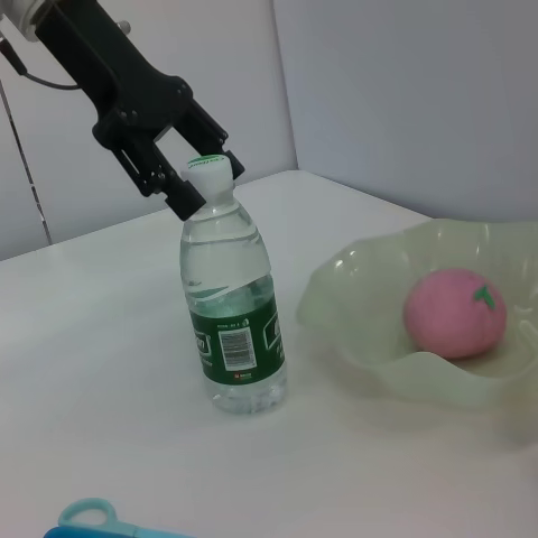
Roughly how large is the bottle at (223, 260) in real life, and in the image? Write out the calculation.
Real size ≈ 17.9 cm
Opposite edges: (201, 157), (255, 411)
Apparent size = √((255 − 201)² + (411 − 157)²) = 260 px
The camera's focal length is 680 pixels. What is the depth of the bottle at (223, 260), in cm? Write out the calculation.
Distance = focal length × real size / apparent size = 680 × 17.9 / 260 = 46.8 cm
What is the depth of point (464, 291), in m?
0.461
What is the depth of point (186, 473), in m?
0.436
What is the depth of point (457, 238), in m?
0.548
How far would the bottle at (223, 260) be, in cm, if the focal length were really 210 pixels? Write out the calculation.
Distance = focal length × real size / apparent size = 210 × 17.9 / 260 = 14.5 cm
